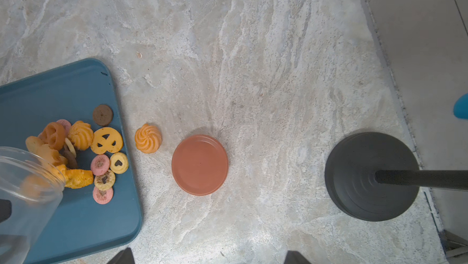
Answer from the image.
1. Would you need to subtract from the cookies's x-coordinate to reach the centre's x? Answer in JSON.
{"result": "no"}
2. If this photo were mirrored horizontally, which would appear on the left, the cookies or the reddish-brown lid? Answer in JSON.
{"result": "the reddish-brown lid"}
